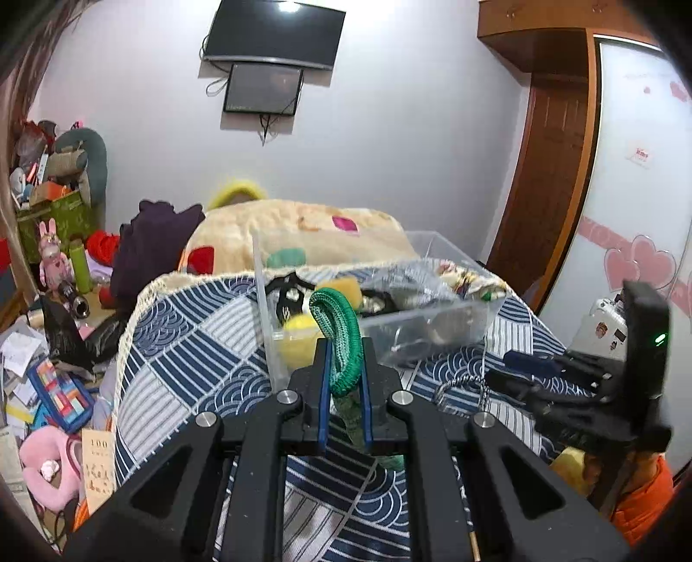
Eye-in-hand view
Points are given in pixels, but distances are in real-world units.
Query: Measure the straight-line distance from the spot at pixel (383, 415) to the spot at pixel (159, 155).
Result: About 65 inches.
Query: Could you estimate how far the patterned cloth @ (186, 346) is from the camera?
Result: Depth: 9 inches.
Query: Judging by depth only, is the spot at pixel (191, 239) nearer to the viewer than the spot at pixel (452, 215)? Return a boolean.
Result: True
